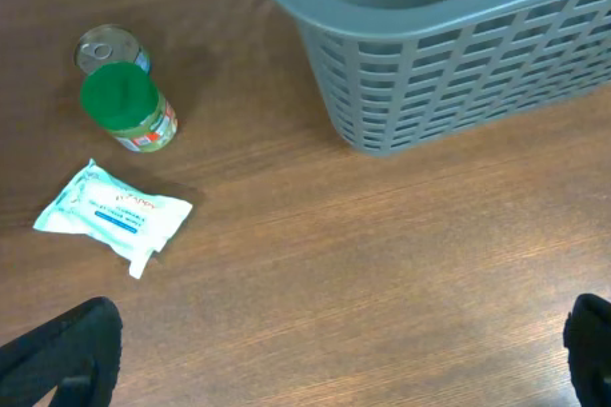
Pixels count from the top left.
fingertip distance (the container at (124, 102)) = 15.8in
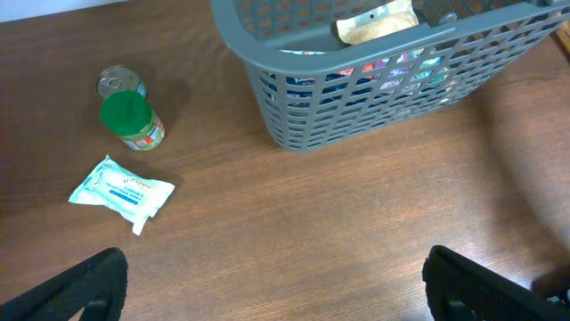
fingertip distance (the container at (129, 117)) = 15.8in
